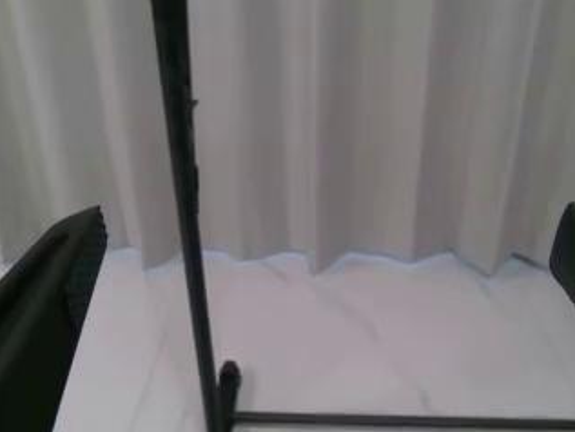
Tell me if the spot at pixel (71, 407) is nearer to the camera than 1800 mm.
Yes

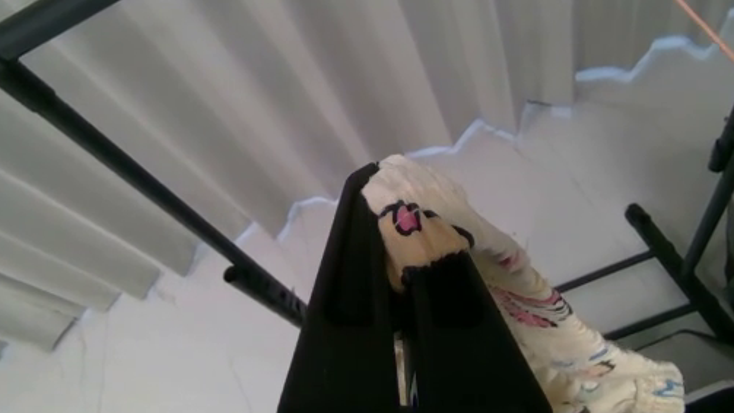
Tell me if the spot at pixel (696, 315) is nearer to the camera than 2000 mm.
Yes

